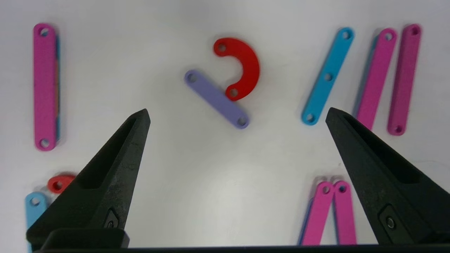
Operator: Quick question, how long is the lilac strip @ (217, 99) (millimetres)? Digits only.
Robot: 88
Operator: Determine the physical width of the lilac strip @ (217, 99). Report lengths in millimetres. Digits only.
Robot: 19
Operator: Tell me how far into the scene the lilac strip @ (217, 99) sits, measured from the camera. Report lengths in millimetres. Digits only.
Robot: 247
